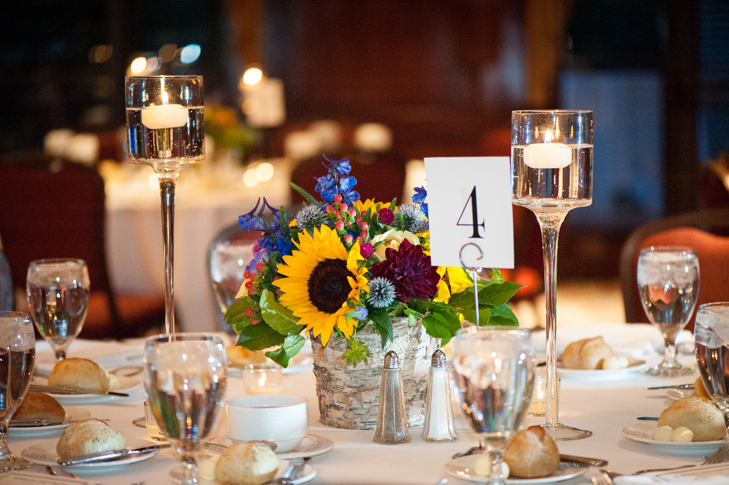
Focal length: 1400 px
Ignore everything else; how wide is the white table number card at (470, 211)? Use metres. 0.10 meters.
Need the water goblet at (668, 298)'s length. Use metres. 0.19 meters.
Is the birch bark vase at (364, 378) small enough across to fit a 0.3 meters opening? Yep.
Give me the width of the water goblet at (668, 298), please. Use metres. 0.08 meters.
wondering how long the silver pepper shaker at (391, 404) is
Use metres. 0.11 meters.
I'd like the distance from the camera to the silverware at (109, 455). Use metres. 1.54 meters.
